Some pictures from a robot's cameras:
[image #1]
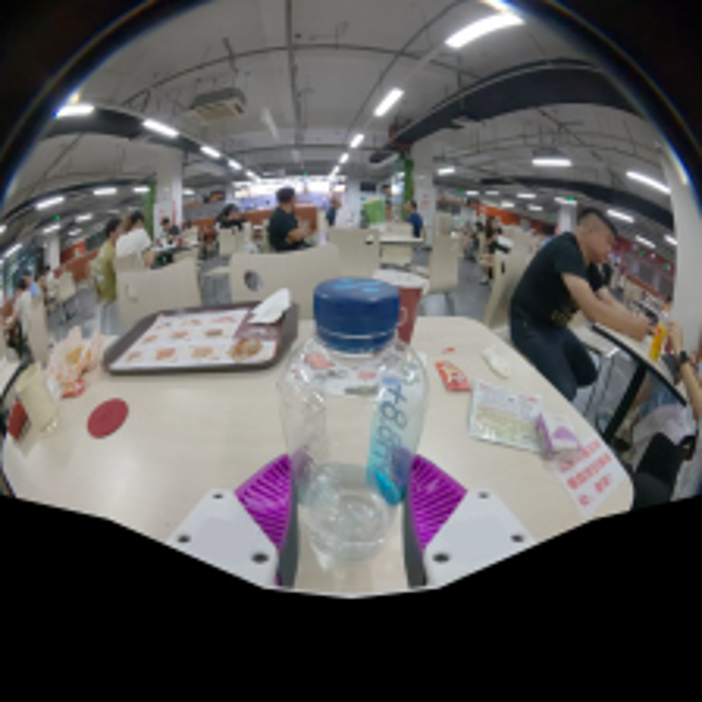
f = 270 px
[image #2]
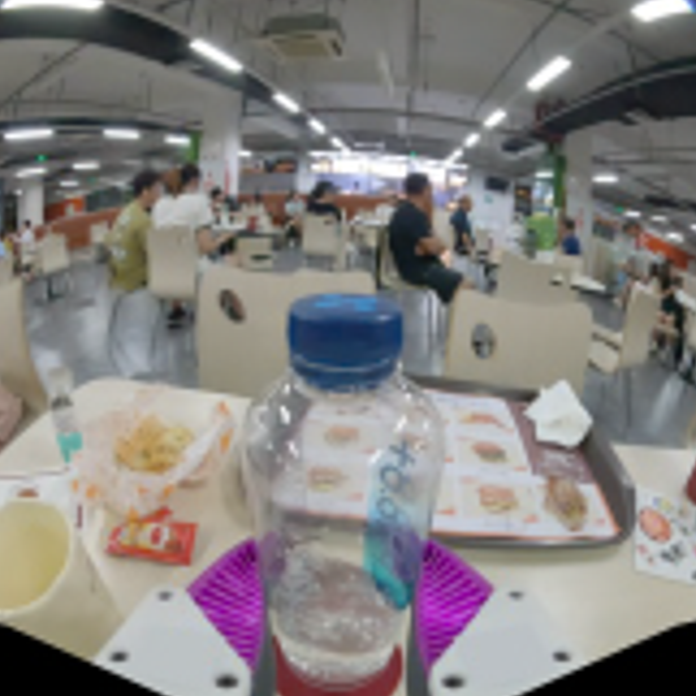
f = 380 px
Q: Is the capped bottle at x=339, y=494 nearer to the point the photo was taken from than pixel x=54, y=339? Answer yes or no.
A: Yes.
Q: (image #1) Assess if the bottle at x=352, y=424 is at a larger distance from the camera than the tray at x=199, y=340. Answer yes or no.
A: No.
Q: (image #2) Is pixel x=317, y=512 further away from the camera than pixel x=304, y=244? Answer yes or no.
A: No.
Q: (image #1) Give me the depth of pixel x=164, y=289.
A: About 72 centimetres from the camera.
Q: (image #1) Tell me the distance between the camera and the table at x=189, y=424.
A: Roughly 29 centimetres.
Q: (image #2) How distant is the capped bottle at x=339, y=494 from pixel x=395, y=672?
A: Roughly 20 centimetres.
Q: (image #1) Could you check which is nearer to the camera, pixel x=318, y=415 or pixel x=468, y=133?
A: The nearer one is pixel x=318, y=415.
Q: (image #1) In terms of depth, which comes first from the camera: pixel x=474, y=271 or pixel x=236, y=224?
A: Pixel x=236, y=224 sits closer.
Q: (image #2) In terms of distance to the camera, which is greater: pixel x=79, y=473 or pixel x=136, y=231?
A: It would be pixel x=136, y=231.
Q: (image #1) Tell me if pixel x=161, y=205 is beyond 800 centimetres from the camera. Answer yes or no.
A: No.
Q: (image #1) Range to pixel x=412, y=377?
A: Depth: 9 centimetres.
